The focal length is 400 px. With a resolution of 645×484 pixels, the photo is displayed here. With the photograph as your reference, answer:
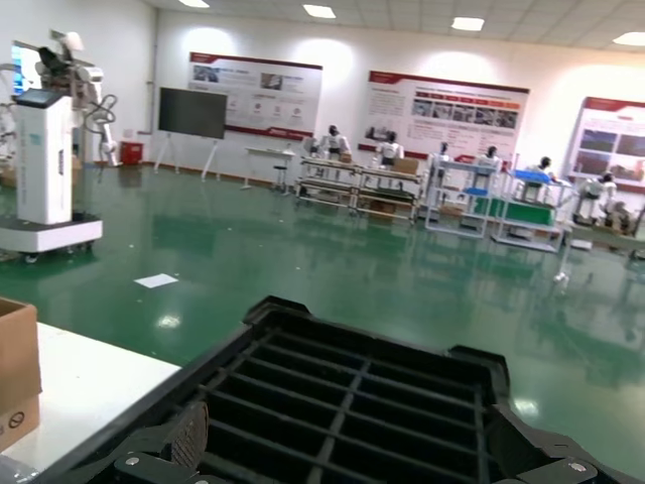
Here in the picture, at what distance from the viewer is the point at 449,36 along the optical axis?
607.2 centimetres

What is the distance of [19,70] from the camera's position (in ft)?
17.47

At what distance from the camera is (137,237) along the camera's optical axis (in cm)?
368.6

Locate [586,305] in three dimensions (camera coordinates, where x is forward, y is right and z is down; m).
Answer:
(3.718, 2.486, 0.575)

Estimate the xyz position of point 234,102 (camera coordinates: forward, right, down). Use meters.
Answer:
(6.886, -1.579, -2.487)

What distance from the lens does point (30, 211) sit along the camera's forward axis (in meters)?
2.77

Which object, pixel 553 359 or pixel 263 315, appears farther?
pixel 553 359

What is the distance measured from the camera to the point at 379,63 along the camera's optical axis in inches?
250.03

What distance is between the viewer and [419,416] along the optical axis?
42.3 centimetres

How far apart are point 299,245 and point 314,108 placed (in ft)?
11.06

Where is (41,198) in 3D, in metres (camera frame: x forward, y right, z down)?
(2.743, -1.986, -0.326)

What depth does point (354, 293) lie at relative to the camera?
308.5 cm

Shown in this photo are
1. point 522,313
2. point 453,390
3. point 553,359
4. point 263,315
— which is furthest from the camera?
point 522,313

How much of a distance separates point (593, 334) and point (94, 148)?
7.02 metres

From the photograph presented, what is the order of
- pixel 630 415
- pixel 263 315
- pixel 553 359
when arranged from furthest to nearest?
pixel 553 359 → pixel 630 415 → pixel 263 315

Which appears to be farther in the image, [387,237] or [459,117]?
[459,117]

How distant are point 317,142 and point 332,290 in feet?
13.03

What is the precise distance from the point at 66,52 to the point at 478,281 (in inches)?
155.29

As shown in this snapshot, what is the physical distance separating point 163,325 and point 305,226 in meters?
2.99

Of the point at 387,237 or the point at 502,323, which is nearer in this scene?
the point at 502,323

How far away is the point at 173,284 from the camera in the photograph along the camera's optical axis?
276.7 cm

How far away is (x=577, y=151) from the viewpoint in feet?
18.94

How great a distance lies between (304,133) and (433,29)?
257.3cm
